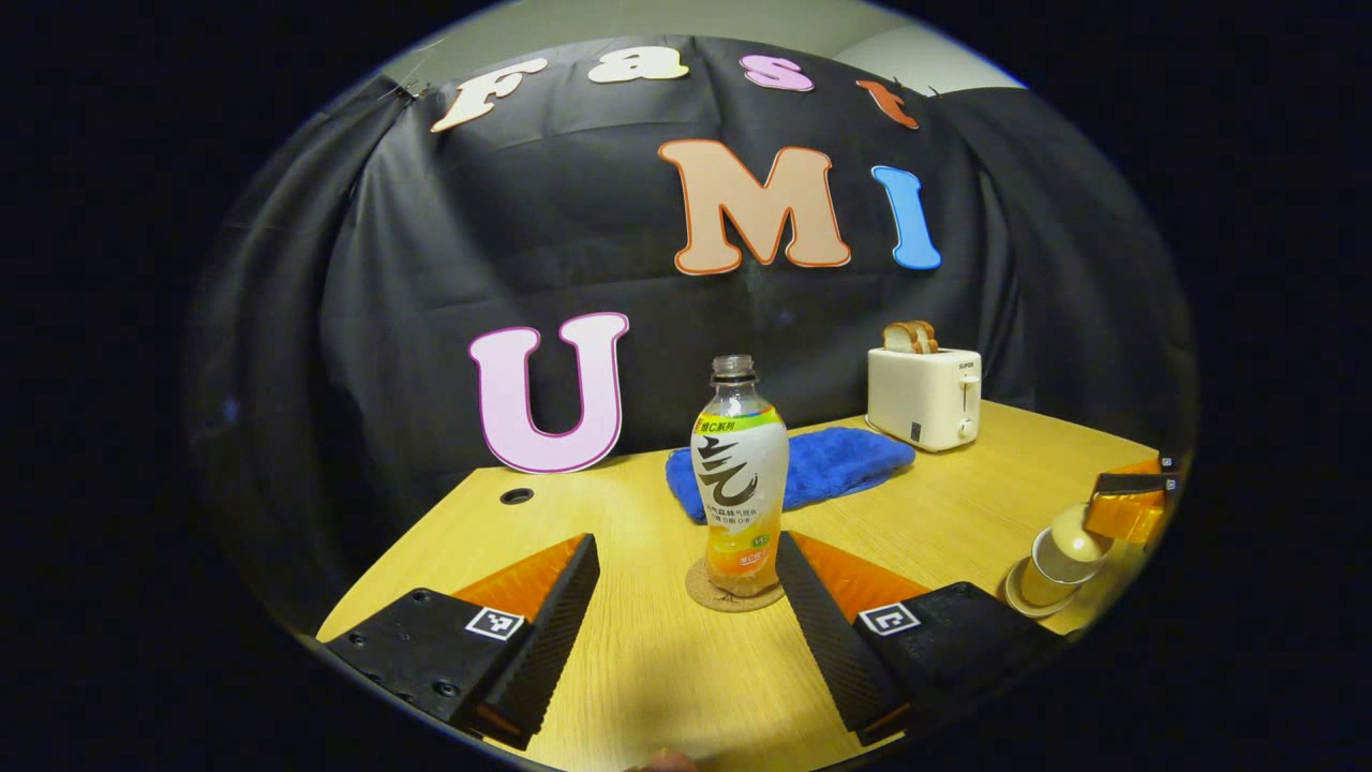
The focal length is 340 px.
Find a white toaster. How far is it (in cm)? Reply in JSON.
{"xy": [922, 384], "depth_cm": 39.8}
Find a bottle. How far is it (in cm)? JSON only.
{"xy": [741, 446], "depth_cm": 17.1}
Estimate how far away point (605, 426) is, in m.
0.527
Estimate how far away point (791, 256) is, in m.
0.537
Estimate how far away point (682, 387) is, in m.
0.572
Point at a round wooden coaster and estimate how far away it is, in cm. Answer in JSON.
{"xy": [702, 591], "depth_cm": 22.0}
